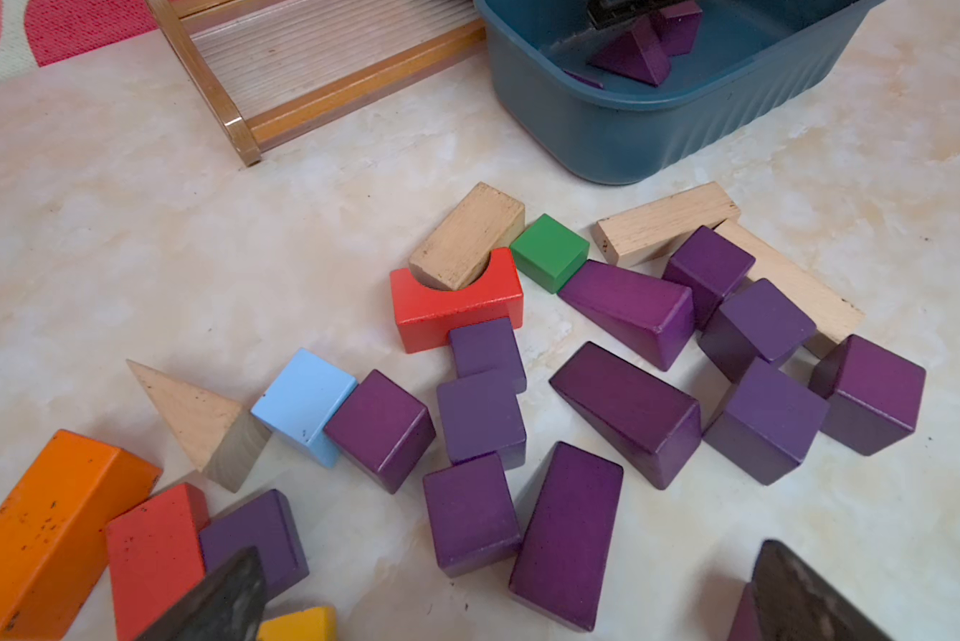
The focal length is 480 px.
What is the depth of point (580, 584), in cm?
16.0
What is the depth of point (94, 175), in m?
0.303
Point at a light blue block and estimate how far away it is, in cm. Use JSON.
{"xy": [303, 407], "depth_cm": 18.7}
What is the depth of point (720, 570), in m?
0.181
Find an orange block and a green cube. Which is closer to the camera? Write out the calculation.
Orange block: at (39, 542), depth ≈ 16.3 cm
Green cube: at (549, 251), depth ≈ 24.4 cm
Depths: 16.3 < 24.4
Closer: orange block
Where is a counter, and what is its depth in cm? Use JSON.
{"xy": [121, 205], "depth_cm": 28.8}
